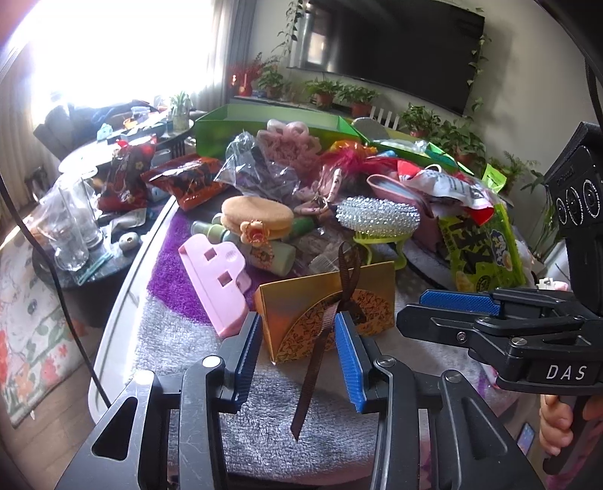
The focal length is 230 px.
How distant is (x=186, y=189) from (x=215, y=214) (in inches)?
1.90

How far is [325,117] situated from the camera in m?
0.465

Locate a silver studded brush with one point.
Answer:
(377, 217)

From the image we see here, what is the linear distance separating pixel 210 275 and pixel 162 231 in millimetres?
106

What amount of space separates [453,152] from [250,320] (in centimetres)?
161.0

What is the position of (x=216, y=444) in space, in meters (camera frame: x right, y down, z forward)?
(-0.022, 0.050, 0.044)

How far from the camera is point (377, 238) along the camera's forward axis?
7.31 inches

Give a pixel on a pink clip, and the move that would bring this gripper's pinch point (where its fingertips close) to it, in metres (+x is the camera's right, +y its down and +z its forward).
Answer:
(215,279), offset (-0.062, -0.019, 0.032)

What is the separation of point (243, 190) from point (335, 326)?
0.487 feet

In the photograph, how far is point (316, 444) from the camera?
10.3cm

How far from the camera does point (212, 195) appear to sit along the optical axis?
0.812ft

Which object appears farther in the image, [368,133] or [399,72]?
[399,72]

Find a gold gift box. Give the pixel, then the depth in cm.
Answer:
(302, 302), 13.0 cm

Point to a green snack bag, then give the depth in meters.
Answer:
(479, 245), 0.187 meters

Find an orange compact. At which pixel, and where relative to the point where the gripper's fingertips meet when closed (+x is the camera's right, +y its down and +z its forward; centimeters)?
(256, 217), offset (-3.3, -6.6, 4.7)

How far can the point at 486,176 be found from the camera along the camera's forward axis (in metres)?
0.663

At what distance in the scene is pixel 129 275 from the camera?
17.7 cm

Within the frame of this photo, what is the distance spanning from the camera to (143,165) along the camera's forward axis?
19.64 inches

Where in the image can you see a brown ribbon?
(317, 362)

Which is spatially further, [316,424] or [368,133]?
[368,133]

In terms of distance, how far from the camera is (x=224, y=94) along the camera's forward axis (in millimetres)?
2032

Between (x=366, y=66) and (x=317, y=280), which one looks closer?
(x=317, y=280)

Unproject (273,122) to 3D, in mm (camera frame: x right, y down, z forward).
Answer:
(-39, -194, 293)
